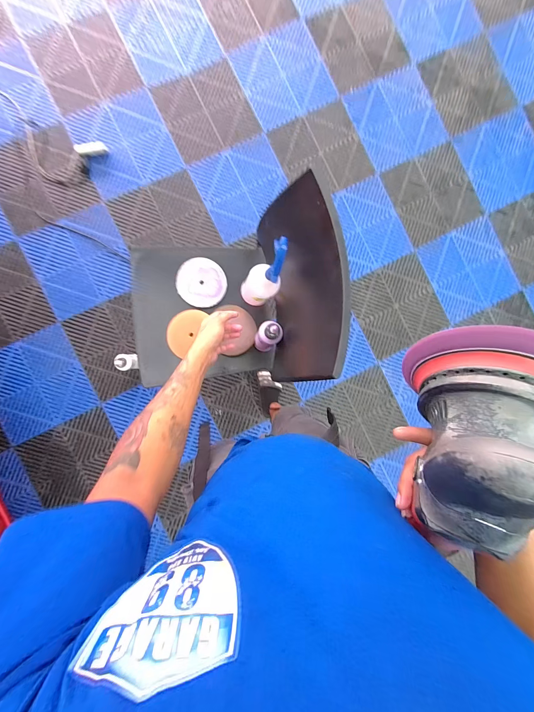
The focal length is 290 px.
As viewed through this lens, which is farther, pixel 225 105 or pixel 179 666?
pixel 225 105

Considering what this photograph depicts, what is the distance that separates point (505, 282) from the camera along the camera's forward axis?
135.6cm

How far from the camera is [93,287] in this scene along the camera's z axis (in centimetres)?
136.1

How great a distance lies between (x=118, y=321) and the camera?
1357 millimetres

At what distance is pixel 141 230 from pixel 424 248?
135.4 centimetres

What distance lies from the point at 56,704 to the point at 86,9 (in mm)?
2252

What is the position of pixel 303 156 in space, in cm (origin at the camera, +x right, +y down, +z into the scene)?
(17.3, -95.3, 133.2)

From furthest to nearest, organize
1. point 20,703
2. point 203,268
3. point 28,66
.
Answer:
1. point 28,66
2. point 203,268
3. point 20,703

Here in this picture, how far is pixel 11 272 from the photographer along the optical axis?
136.4cm

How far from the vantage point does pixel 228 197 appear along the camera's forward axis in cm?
135.3

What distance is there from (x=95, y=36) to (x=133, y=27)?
0.181 meters

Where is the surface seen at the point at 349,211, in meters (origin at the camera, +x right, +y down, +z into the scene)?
(0.393, -0.694, 1.348)

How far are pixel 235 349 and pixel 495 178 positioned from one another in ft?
5.054

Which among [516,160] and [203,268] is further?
[516,160]

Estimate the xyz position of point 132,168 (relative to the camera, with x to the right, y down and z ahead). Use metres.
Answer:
(-0.630, -0.883, 1.315)

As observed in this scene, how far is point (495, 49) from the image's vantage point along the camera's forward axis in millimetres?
1333

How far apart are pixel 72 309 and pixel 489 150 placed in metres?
2.128

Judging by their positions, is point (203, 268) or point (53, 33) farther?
point (53, 33)

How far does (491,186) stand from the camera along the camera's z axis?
4.490ft

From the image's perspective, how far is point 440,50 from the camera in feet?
4.217

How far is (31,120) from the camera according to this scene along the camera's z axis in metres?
1.300

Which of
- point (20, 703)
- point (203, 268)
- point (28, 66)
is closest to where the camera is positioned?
point (20, 703)

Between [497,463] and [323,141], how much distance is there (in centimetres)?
158.3
